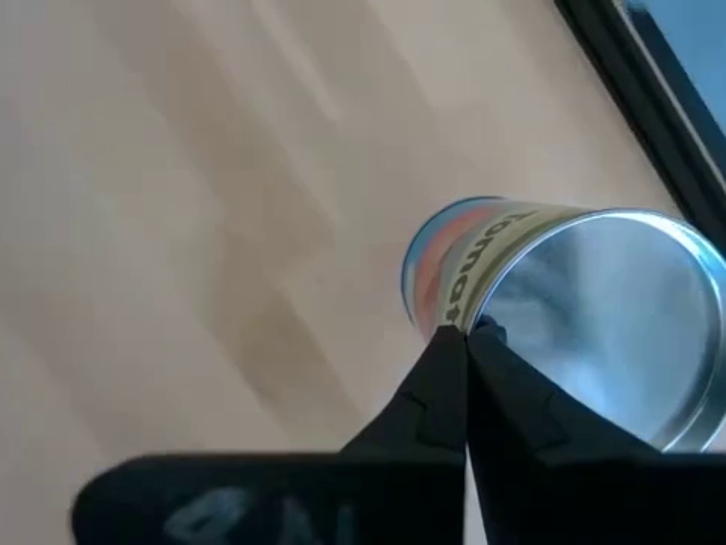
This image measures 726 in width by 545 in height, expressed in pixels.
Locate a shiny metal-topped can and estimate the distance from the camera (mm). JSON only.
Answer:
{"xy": [605, 341], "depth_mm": 125}

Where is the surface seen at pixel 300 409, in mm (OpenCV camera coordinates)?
(-37, 84, 306)

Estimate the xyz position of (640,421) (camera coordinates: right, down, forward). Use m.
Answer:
(0.074, 0.040, 0.125)

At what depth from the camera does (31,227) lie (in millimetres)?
304

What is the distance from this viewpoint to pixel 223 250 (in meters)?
0.303

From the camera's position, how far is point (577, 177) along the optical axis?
298 millimetres

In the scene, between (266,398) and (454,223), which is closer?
(454,223)

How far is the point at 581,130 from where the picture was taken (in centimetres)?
29.6

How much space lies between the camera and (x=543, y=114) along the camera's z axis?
296 millimetres

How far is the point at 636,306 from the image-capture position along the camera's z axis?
123mm

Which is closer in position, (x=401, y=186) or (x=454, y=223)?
(x=454, y=223)

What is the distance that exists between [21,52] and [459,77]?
0.256m

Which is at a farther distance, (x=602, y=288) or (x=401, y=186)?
(x=401, y=186)

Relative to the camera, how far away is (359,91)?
0.298 metres

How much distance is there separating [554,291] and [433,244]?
48mm

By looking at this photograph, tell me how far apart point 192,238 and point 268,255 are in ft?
0.149

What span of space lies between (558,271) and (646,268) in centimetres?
2.2

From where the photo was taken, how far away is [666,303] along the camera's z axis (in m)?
0.121
